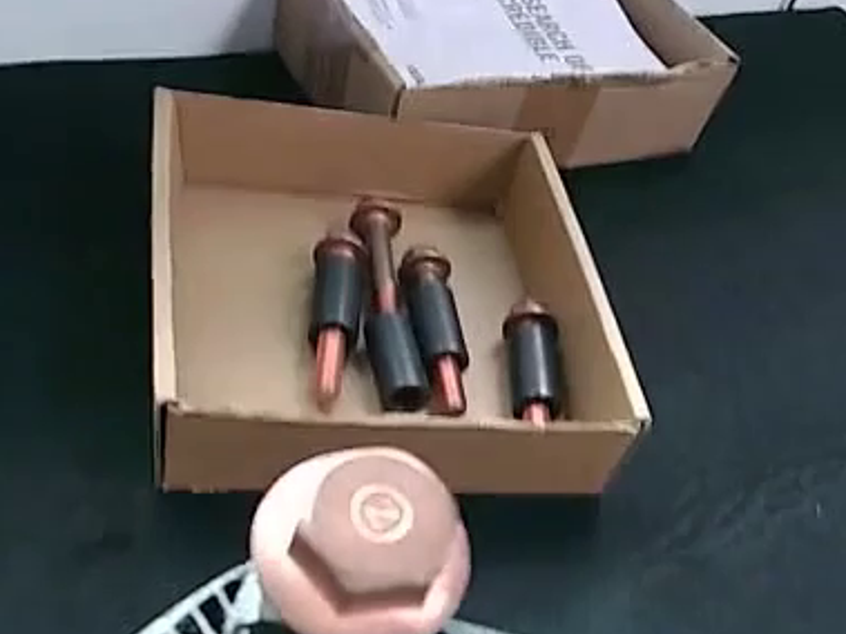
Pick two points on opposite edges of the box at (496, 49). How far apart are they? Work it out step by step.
Actual span ≈ 23.0 cm
Endpoints: (274, 40), (736, 59)
Span in pixels = √((736 - 274)² + (59 - 40)²) = 462 px
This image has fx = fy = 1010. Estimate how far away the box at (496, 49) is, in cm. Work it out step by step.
Distance from the camera = focal length · actual span / span in pixels = 1010 · 23.0 / 462 = 50.3 cm
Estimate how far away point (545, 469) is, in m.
0.349
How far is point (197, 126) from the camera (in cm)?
39.9
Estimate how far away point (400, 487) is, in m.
0.111
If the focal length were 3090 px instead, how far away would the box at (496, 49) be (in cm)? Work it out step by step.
Distance from the camera = focal length · actual span / span in pixels = 3090 · 23.0 / 462 = 153.8 cm
